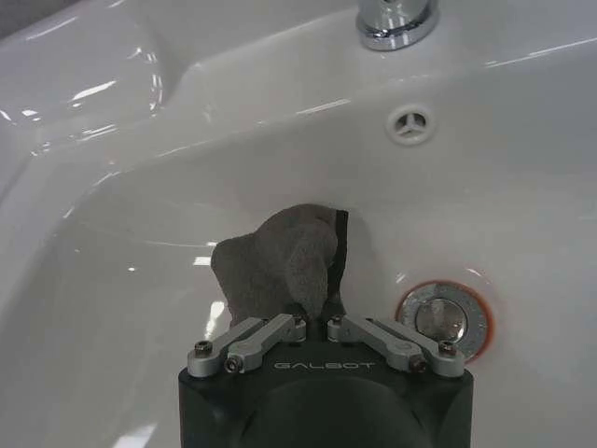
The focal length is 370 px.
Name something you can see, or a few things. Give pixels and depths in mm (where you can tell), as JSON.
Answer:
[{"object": "faucet", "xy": [396, 19], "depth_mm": 208}, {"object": "grey towel", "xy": [275, 266]}, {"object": "red-ringed drain", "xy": [443, 317], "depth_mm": 257}]

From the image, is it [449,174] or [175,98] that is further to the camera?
[175,98]

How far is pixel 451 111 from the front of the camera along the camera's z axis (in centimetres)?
21.0

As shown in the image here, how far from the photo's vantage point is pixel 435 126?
0.217 m

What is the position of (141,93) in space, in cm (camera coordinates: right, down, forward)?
(-12.6, -11.0, 29.9)

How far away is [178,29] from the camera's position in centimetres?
27.8

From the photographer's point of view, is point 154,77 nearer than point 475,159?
No

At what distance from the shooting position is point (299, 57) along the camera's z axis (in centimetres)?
26.4

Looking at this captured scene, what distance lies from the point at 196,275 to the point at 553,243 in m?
0.273

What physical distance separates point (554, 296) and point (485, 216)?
0.067 metres

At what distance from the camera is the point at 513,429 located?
0.219m

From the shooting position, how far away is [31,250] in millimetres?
288

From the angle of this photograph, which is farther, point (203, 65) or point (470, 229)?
point (203, 65)

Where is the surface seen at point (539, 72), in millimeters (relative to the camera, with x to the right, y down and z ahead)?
(132, -82, 191)

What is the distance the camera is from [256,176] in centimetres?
27.2

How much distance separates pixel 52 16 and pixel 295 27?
0.688ft

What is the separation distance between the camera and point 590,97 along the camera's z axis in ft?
0.617

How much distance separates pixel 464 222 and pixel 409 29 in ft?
0.431
